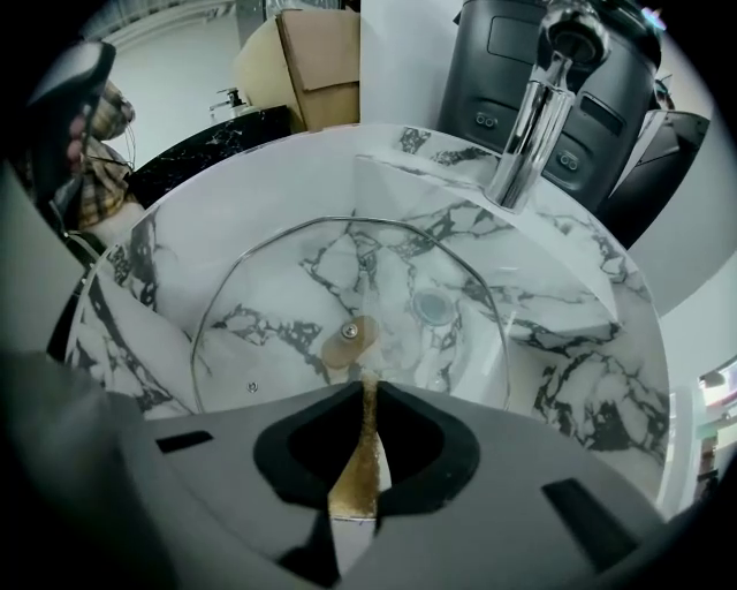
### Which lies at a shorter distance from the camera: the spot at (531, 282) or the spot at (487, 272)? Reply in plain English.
It's the spot at (531, 282).

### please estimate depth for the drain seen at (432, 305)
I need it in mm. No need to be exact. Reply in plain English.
Maybe 231 mm.

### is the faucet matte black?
no, it's shiny chrome

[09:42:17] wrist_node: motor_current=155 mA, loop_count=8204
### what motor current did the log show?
155 mA

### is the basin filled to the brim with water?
no, it isn't filled to the brim.

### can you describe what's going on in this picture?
a fisheye view looks down into a white basin with dark marble veining, with the gripper's grey body across the bottom and something brownish held in the middle. a shiny faucet stands at the back right, in front of a dark grey case-like object. there's also a cardboard box at the back and part of a person in plaid on the left.

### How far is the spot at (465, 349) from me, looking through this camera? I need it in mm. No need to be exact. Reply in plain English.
Maybe 198 mm.

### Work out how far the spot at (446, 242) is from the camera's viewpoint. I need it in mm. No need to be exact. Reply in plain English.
202 mm from the camera.

